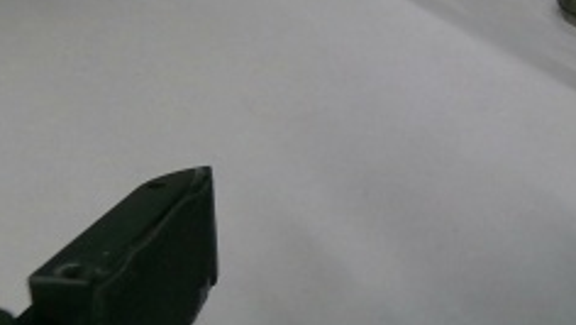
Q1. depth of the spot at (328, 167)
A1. The camera is 6.7 inches from the spot at (328, 167).

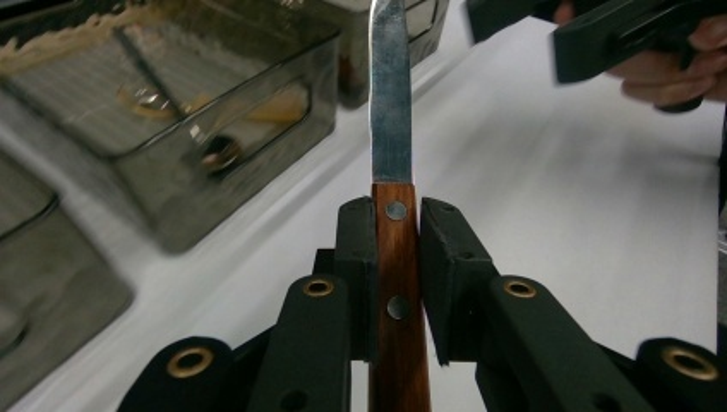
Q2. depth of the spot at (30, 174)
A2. The camera is 8.7 inches from the spot at (30, 174).

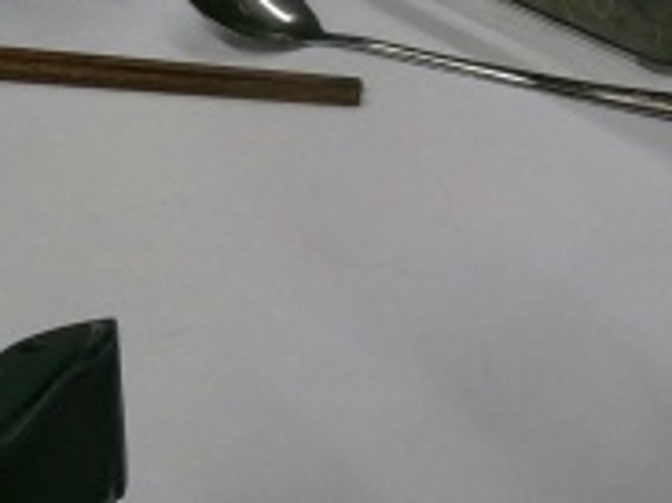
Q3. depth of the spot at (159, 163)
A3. The camera is 9.3 inches from the spot at (159, 163).

